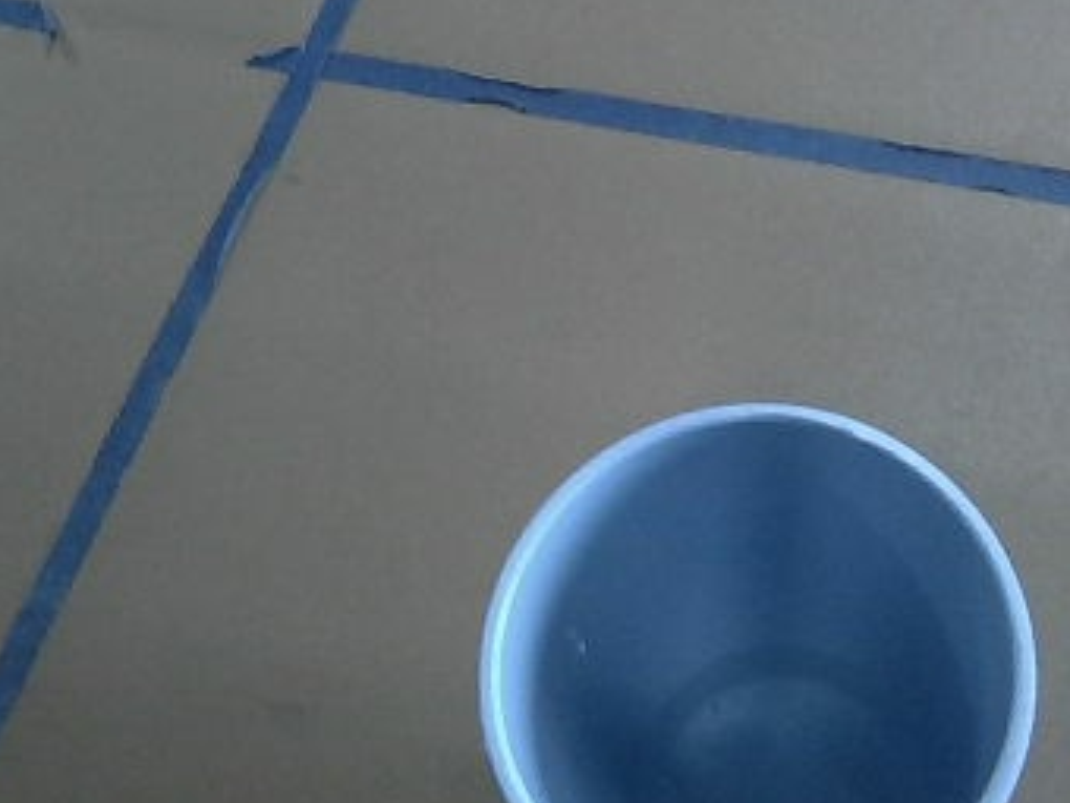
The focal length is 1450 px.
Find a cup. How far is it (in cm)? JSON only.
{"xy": [763, 678], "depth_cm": 29.8}
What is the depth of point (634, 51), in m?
0.386
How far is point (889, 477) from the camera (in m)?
0.219
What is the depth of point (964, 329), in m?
0.336
